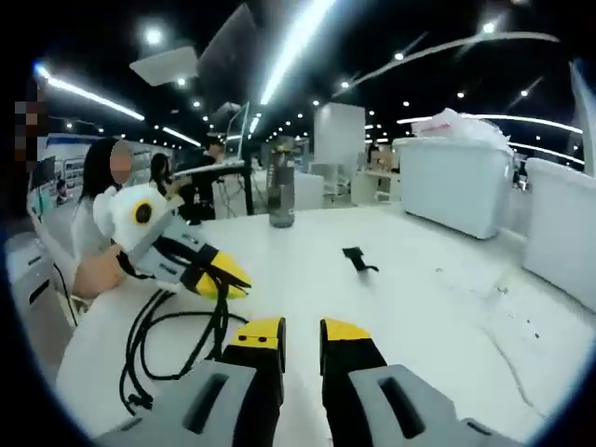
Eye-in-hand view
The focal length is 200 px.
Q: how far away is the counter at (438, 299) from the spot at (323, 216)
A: 0.450 metres
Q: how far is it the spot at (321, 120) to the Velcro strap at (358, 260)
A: 5.141 metres
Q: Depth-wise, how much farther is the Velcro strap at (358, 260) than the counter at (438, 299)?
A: 0.124 metres
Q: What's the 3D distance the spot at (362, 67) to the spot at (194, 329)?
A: 4.309 metres
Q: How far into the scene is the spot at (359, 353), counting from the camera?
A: 0.070 metres
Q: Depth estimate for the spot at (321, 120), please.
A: 4.658 metres
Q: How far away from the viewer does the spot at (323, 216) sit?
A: 0.628 metres
